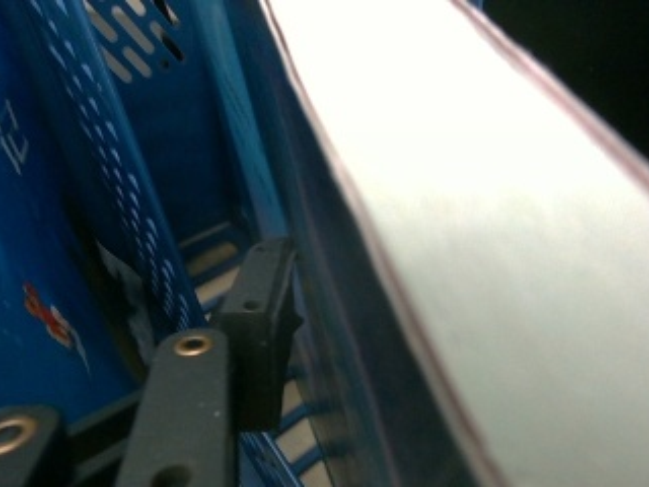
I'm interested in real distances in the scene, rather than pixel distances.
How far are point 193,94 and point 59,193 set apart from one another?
3.68 inches

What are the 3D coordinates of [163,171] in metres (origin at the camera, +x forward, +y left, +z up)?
(0.284, 0.104, 0.047)

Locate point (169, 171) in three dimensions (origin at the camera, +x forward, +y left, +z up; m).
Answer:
(0.287, 0.101, 0.047)

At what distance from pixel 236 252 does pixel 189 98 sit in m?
0.12

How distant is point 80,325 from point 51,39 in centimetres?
10.9

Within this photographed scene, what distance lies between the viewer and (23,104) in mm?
185

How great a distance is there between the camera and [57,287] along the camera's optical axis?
15.6 cm

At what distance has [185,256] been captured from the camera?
12.83 inches

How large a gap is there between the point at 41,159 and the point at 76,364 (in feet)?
0.37

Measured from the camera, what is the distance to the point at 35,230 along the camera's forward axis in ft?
0.53

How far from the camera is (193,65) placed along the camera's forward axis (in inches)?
9.71

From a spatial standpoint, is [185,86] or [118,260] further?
[118,260]

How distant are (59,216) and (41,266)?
0.205 feet

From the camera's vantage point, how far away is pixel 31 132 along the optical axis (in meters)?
0.19

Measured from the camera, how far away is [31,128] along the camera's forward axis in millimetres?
191

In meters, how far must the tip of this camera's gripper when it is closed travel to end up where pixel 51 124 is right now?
0.18

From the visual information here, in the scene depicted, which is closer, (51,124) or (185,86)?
(51,124)

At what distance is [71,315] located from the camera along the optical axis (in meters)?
0.16

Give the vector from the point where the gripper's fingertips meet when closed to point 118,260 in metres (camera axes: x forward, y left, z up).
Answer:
(0.169, 0.142, -0.004)

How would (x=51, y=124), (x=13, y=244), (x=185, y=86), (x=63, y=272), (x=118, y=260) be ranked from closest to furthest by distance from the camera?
(x=13, y=244) → (x=63, y=272) → (x=51, y=124) → (x=185, y=86) → (x=118, y=260)

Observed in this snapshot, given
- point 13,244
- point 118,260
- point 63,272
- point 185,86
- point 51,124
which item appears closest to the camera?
point 13,244

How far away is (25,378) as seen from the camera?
4.17 inches

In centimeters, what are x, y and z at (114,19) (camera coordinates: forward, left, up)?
(21.1, 10.2, 10.9)

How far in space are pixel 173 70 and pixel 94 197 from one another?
0.09 metres
